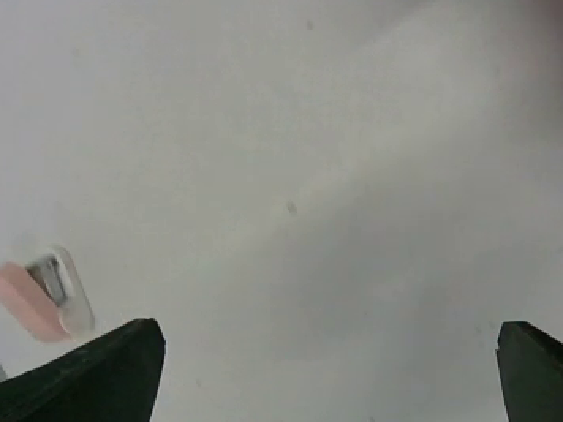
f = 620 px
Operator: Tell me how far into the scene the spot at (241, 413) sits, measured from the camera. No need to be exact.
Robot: ~40 cm
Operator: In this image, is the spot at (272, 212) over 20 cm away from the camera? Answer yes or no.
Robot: Yes
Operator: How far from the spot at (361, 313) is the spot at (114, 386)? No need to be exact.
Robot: ~23 cm
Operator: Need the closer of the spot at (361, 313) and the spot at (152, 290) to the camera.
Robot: The spot at (361, 313)
